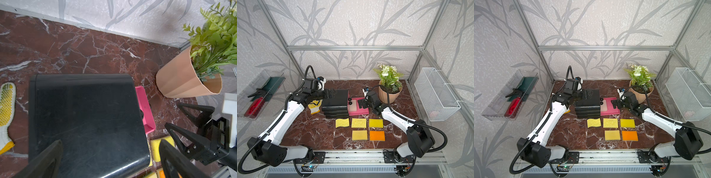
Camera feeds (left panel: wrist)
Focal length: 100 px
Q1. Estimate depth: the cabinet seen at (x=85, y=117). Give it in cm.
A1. 15.7

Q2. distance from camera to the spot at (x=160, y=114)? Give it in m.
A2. 0.498

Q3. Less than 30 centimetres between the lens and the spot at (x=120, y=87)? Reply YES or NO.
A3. YES

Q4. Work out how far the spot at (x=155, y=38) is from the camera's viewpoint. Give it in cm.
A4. 65.8

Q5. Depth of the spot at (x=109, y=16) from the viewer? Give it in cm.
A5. 44.9

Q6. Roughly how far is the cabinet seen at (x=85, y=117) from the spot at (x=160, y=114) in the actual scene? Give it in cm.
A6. 43.1

